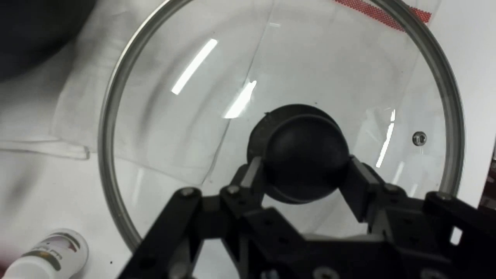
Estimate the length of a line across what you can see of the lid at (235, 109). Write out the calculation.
Actual size: about 24.6 cm
Opposite edges: (99, 133), (451, 72)
Size in pixels = sqrt((451 - 99)^2 + (133 - 72)^2) = 357 px
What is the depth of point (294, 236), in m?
0.09
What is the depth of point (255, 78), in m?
0.26
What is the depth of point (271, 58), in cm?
26.0
